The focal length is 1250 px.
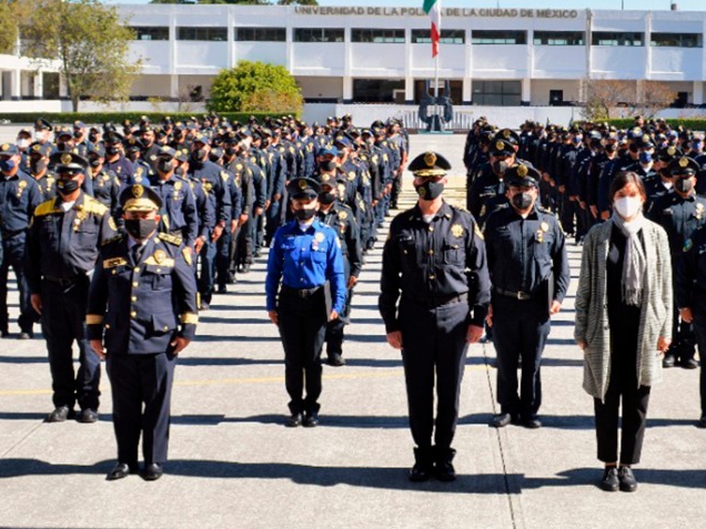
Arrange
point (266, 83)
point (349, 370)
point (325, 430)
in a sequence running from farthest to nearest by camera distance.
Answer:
point (266, 83) → point (349, 370) → point (325, 430)

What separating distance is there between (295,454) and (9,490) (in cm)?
182

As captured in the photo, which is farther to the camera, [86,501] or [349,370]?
[349,370]

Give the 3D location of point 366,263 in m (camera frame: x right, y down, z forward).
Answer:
(0.21, -0.02, 18.53)

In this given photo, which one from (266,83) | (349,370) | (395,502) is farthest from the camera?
(266,83)

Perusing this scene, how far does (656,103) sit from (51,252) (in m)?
73.2

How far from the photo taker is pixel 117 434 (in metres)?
7.85

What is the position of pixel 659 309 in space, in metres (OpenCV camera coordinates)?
(1.82, 0.27, 7.36)

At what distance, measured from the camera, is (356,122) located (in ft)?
237

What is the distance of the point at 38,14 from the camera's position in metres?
72.7

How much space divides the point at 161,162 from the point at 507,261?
17.4 feet

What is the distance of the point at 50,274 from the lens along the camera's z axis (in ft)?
30.6

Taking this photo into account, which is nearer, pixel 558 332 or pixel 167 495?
pixel 167 495

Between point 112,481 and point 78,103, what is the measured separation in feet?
236

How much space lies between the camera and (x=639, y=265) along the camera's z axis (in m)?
7.28

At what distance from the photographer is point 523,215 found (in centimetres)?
871

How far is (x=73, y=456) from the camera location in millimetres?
8337

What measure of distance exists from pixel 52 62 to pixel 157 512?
237 ft

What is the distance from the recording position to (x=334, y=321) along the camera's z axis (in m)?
9.27

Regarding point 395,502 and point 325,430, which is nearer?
point 395,502

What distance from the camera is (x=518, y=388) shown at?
30.7ft

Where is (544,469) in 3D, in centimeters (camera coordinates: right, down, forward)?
(121, 130, 790)

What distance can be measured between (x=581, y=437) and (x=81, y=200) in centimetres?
418
